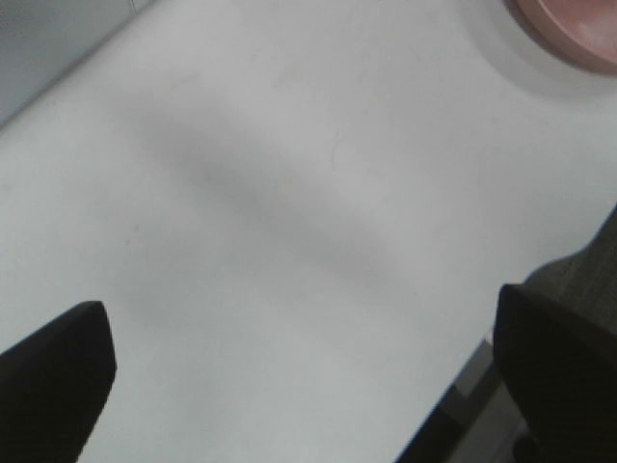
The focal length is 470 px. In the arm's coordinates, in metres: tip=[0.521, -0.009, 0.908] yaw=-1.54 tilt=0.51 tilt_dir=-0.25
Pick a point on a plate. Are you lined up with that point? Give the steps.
Plate: at (574, 29)
Spot straight below the gripper: (253, 296)
Offset right in the image ≈ 0.247 m
Offset up in the image ≈ 0.211 m
Image right, in the arm's axes = (cos(yaw), sin(yaw)) = (cos(-1.54), sin(-1.54)) = (0.031, -1.000)
Image up, in the arm's axes = (-sin(yaw), cos(yaw)) = (1.000, 0.031)
Move = offset right × image right + offset up × image up = 0.247 × (0.031, -1.000) + 0.211 × (1.000, 0.031) = (0.219, -0.240) m
Target = tip + move = (0.521, -0.009) + (0.219, -0.240) = (0.740, -0.249) m
Distance to move = √(0.219² + (-0.240)²) = 0.325 m
Lined up (within 0.02 m)? 0.325 ≥ 0.02, so no
